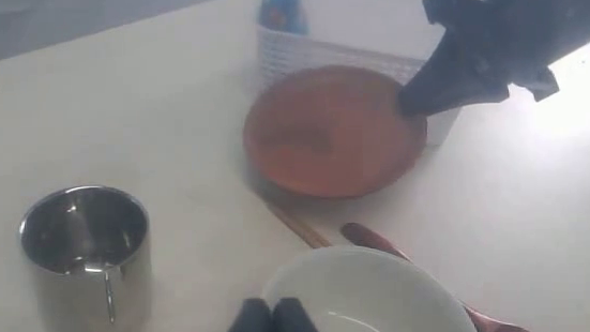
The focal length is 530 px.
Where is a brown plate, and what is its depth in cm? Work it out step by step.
Location: (328, 134)
Opposite edges: (244, 132), (426, 132)
Size in the image = 426 − 244 = 182 px
True size ≈ 15.0 cm
Distance = focal length × true size / size in the image = 530 × 15.0 / 182 = 43.7 cm
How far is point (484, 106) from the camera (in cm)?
60.7
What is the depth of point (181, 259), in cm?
38.5
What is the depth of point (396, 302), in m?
0.350
